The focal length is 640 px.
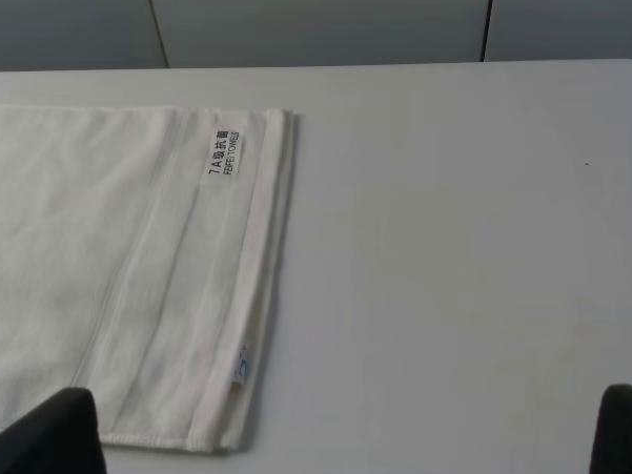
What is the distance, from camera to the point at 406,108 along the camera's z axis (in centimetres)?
58.0

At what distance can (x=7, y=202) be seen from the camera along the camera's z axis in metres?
0.519

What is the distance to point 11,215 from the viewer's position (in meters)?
0.509

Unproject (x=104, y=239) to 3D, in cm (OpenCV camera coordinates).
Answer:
(-16.0, 0.2, 48.9)

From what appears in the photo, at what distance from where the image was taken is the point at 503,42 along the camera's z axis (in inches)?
28.49

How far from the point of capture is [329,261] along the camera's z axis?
0.469m

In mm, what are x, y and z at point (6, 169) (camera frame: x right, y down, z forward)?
(-258, -56, 545)

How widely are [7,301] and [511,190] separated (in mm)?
382

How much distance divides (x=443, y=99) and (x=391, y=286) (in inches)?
8.60

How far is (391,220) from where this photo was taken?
1.619ft

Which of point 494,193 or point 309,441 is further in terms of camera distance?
point 494,193

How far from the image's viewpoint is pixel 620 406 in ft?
0.327

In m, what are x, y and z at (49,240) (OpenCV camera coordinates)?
(-0.200, 0.002, 0.490)

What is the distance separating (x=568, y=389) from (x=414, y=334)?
0.324 feet

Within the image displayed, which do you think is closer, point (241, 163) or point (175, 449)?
point (175, 449)

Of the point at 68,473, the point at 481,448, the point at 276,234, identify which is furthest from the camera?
the point at 276,234

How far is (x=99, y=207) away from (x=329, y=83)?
241mm

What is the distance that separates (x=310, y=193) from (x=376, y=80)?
159 mm

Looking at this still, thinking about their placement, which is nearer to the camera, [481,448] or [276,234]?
[481,448]

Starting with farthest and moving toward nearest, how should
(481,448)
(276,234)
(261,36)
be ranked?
1. (261,36)
2. (276,234)
3. (481,448)

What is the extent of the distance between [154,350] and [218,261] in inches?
3.19

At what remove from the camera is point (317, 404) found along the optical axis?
39.6cm

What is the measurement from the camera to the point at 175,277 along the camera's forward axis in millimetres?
463
